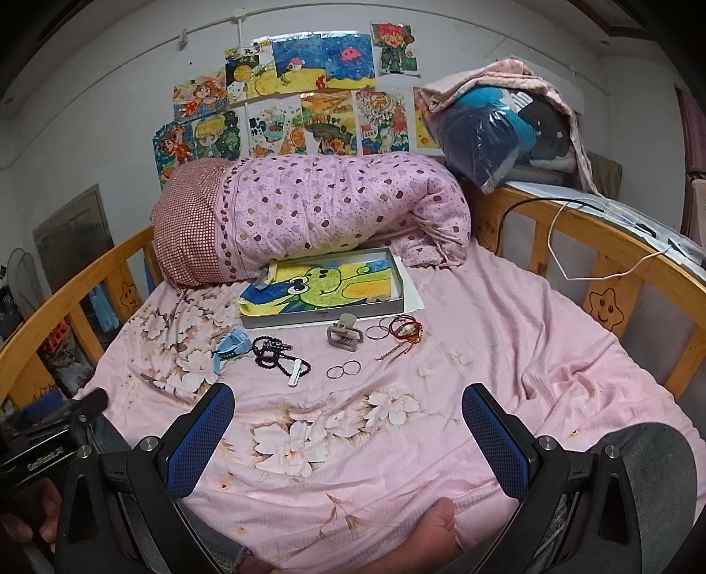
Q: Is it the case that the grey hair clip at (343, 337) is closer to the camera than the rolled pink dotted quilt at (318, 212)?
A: yep
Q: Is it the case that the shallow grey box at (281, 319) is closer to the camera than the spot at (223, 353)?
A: nope
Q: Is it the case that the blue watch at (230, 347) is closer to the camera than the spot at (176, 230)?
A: yep
